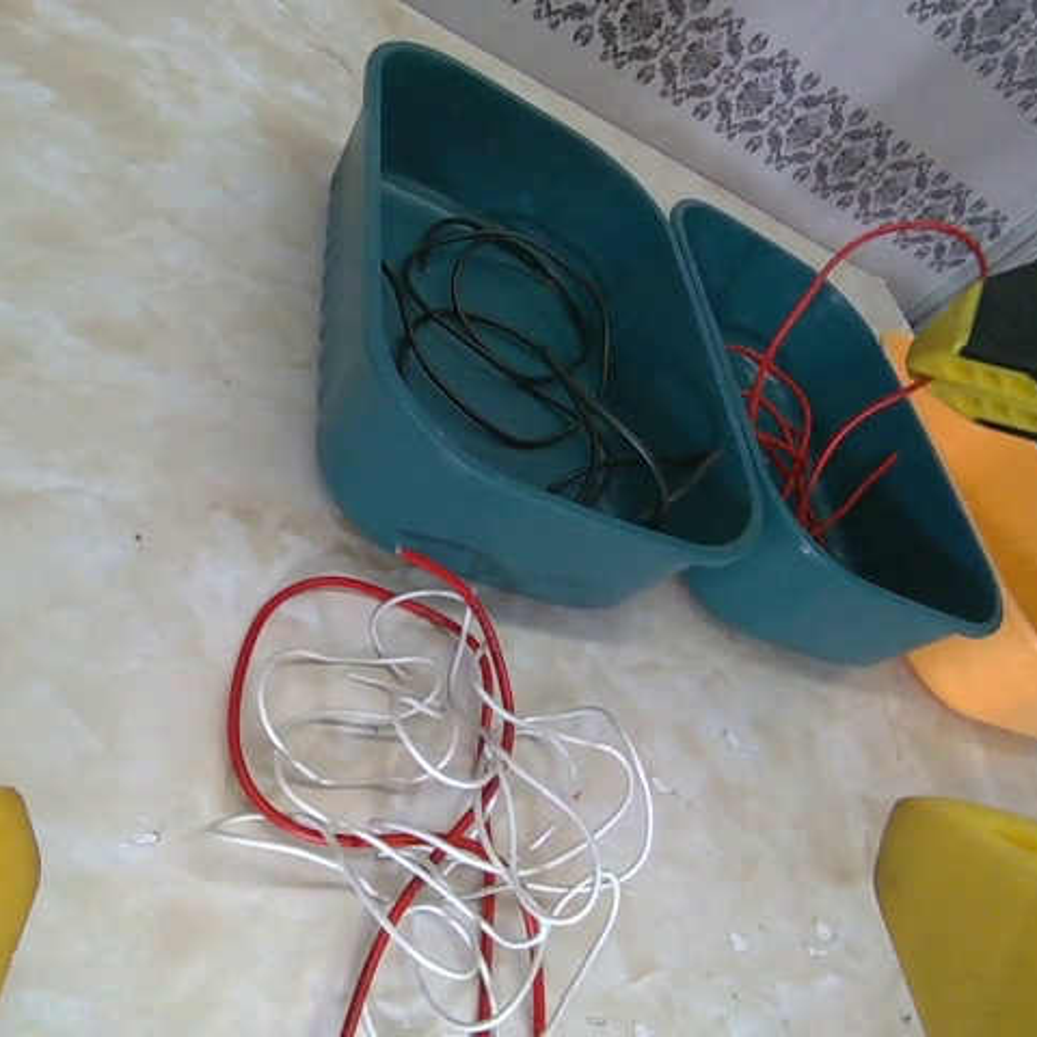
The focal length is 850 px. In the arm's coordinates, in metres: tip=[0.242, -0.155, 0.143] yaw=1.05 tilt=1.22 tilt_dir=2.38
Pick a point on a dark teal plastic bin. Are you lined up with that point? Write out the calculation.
Dark teal plastic bin: at (869, 588)
Going straight down, the gripper lands at: (113, 1016)
Error right in the image ≈ 0.225 m
Error up in the image ≈ 0.154 m
Image right, in the arm's axes = (cos(yaw), sin(yaw)) = (cos(1.05), sin(1.05)) = (0.498, 0.867)
Image up, in the arm's axes = (-sin(yaw), cos(yaw)) = (-0.867, 0.498)
Move = error right · image right + error up · image up = 0.225 · (0.498, 0.867) + 0.154 · (-0.867, 0.498) = (-0.021, 0.272) m
Target = tip + move = (0.242, -0.155) + (-0.021, 0.272) = (0.221, 0.117) m
Distance to move = √((-0.021)² + 0.272²) = 0.273 m
Lined up (within 0.02 m)? 0.273 ≥ 0.02, so no
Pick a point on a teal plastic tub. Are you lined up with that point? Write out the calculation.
Teal plastic tub: at (443, 141)
Going straight down, the gripper lands at: (113, 1016)
Error right in the image ≈ 0.049 m
Error up in the image ≈ 0.359 m
Image right, in the arm's axes = (cos(yaw), sin(yaw)) = (cos(1.05), sin(1.05)) = (0.498, 0.867)
Image up, in the arm's axes = (-sin(yaw), cos(yaw)) = (-0.867, 0.498)
Move = error right · image right + error up · image up = 0.049 · (0.498, 0.867) + 0.359 · (-0.867, 0.498) = (-0.287, 0.221) m
Target = tip + move = (0.242, -0.155) + (-0.287, 0.221) = (-0.045, 0.066) m
Distance to move = √((-0.287)² + 0.221²) = 0.362 m
Lined up (within 0.02 m)? 0.362 ≥ 0.02, so no
